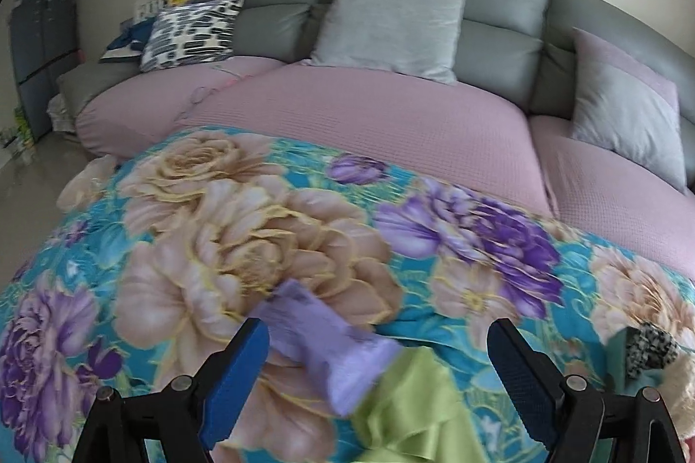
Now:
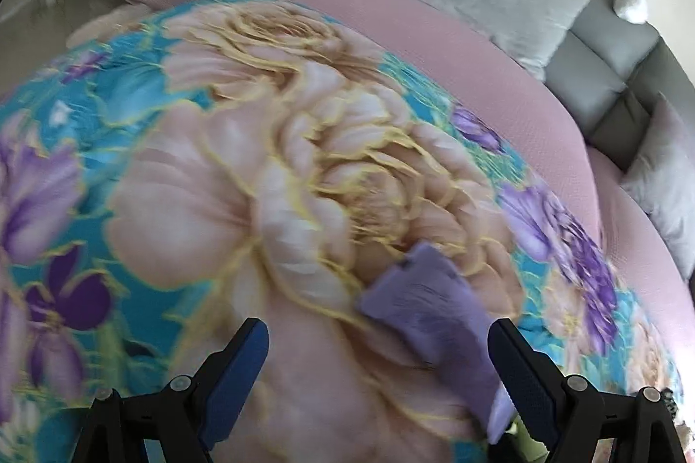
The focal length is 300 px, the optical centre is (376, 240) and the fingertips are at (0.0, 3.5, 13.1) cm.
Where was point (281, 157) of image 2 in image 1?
[197, 258]
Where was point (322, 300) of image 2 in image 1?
[224, 335]
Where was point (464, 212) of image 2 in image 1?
[333, 246]
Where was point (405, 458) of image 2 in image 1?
[291, 432]
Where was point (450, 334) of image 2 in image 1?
[300, 340]
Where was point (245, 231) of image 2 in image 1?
[183, 308]
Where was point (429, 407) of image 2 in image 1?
[305, 393]
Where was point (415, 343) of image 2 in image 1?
[281, 350]
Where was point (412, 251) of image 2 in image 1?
[279, 290]
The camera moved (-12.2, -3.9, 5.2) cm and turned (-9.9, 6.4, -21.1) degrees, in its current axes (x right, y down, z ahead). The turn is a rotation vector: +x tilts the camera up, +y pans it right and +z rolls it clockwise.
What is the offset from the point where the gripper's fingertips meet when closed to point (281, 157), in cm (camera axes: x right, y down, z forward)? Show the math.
Same point in image 1: (197, 258)
Lens distortion: too large to triangulate
Estimated depth ≈ 16.0 cm
Right of the camera ≈ -5.4 cm
Down from the camera ≈ -4.7 cm
From the fingertips = (right, down, depth) - fingertips = (-5.4, -4.7, 16.0) - (0.0, 3.5, 13.1) = (-5.4, -8.2, 2.9) cm
Between the fingers? no
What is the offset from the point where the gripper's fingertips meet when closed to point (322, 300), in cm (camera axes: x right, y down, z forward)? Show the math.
Same point in image 1: (224, 335)
Lens distortion: too large to triangulate
Estimated depth ≈ 13.7 cm
Right of the camera = (x - centre x) · depth / focal length = (322 - 376) · 13.7 / 300 = -2.5 cm
Down from the camera = (y - centre y) · depth / focal length = (300 - 240) · 13.7 / 300 = 2.7 cm
From the fingertips = (right, down, depth) - fingertips = (-2.5, 2.7, 13.7) - (0.0, 3.5, 13.1) = (-2.5, -0.8, 0.6) cm
Between the fingers? maybe
